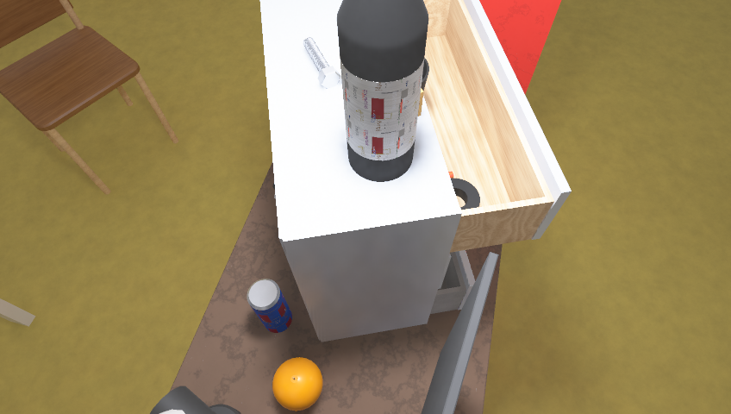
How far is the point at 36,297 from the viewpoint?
180.9 cm

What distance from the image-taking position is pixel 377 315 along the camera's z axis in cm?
74.3

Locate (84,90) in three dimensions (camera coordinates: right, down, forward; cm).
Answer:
(-107.5, -44.7, 175.3)

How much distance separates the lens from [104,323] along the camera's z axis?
5.739 feet

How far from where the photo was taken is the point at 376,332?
0.826 meters

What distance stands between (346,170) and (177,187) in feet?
5.743

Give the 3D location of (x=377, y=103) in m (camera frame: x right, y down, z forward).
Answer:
(0.010, -0.093, 0.411)

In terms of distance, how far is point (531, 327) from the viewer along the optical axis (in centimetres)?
170.9

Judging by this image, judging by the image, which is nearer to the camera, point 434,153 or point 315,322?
point 434,153

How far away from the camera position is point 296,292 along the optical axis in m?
0.868

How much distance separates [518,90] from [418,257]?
25.6 centimetres

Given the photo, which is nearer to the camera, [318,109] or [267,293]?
[318,109]

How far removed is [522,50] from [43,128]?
5.451ft

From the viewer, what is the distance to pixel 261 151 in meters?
2.166

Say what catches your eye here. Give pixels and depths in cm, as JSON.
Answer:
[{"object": "bolt", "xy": [321, 65], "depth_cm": 59.0}, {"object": "can", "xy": [270, 305], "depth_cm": 71.9}]

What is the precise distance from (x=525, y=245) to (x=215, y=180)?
1.386m

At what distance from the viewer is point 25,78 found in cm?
179.3

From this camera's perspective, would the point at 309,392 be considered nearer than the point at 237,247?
Yes
